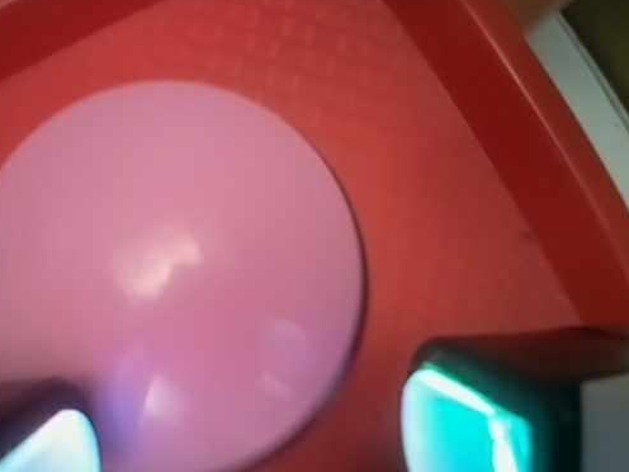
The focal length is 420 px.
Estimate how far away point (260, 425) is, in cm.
7.1
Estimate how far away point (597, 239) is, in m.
0.10
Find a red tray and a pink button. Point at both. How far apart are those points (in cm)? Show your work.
Red tray: at (496, 223), depth ~ 11.3 cm
Pink button: at (164, 260), depth ~ 7.3 cm
Gap in the image plane ~ 8.3 cm
Depth gap = 11.3 - 7.3 = 4.0 cm
Straight-line distance = sqrt(gap in the image plane**2 + depth gap**2) = sqrt(8.3**2 + 4.0**2) = 9.2 cm
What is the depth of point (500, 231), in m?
0.11
